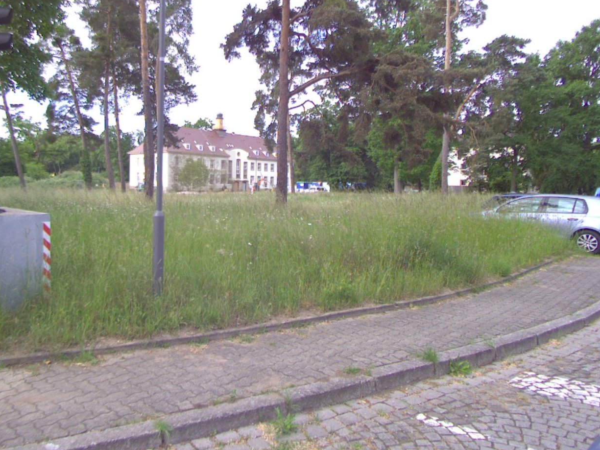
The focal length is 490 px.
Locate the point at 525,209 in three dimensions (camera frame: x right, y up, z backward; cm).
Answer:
(528, 37, -1252)

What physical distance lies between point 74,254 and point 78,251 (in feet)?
0.20

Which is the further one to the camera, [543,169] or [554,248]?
[543,169]

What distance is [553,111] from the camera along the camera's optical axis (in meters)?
70.9

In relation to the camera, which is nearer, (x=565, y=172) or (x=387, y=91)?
(x=387, y=91)

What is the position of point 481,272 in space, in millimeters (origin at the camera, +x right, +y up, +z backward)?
(2677, -666, -7862)

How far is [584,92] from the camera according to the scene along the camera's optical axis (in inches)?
2905

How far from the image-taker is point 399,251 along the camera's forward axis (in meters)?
7.10

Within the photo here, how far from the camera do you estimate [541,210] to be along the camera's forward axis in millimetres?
12515

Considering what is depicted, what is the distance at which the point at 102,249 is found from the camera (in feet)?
19.3

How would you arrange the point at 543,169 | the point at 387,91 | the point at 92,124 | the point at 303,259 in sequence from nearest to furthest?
the point at 303,259 → the point at 387,91 → the point at 92,124 → the point at 543,169

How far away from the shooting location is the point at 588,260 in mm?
11068

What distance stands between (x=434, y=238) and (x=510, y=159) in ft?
227

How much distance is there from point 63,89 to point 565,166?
7116cm

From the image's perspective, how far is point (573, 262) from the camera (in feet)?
34.9

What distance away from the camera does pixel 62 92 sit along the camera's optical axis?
52.9 m

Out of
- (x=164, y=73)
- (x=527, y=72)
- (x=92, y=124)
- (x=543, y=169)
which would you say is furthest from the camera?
(x=543, y=169)

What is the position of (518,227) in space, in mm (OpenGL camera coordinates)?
(4622, -24, -11309)

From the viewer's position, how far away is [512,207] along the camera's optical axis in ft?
38.6

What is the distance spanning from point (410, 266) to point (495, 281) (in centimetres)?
180

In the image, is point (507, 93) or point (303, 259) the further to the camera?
point (507, 93)

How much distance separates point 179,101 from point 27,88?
4086cm

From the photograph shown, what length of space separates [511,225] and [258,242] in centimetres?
607
